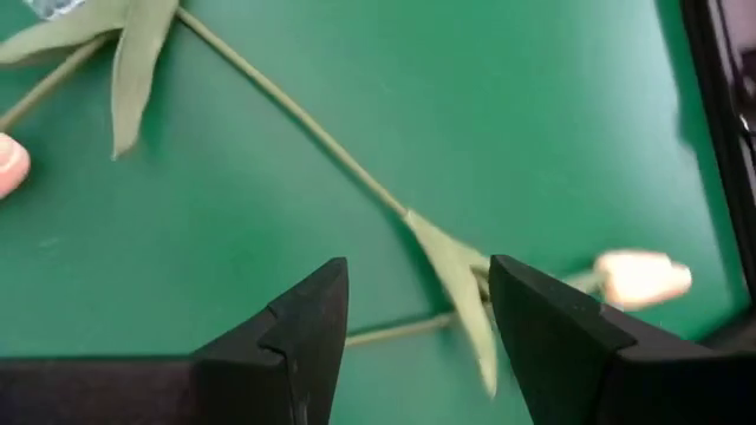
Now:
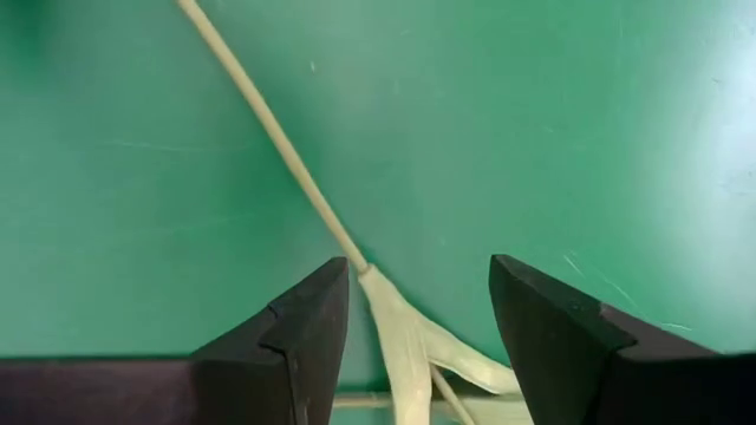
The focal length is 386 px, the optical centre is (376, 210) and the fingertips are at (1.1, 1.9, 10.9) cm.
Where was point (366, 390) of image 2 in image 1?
[429, 314]
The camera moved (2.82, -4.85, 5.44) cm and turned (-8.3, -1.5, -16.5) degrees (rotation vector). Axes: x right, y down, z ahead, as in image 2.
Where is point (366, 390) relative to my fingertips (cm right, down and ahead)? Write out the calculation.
Match in image 1: (429, 314)
Lens distortion: small
Corrected for the turn = (429, 314) rotated by (8.3, 1.5, 16.5) degrees = (414, 269)
Shift in y = 269 - 390 = -121 px
Pixels from centre = 269 - 210 = 59 px
Depth = (focal length * move down - pixels from centre * move ahead) / shift = (386 * (-4.85) - 59 * 5.44) / (-121) = (-1872.1 - 320.96) / (-121) = -2193.06 / (-121) = 18.1 cm
Right of the camera = (x - centre x) * depth / focal length = (366 - 376) * 18.1 / 386 = -0.5 cm
Down from the camera = (y - centre y) * depth / focal length = (390 - 210) * 18.1 / 386 = 8.4 cm
From the fingertips = (right, down, depth) - fingertips = (-0.5, 8.4, 18.1) - (1.1, 1.9, 10.9) = (-1.6, 6.5, 7.2) cm
Would the fingertips close on that exact spot? no
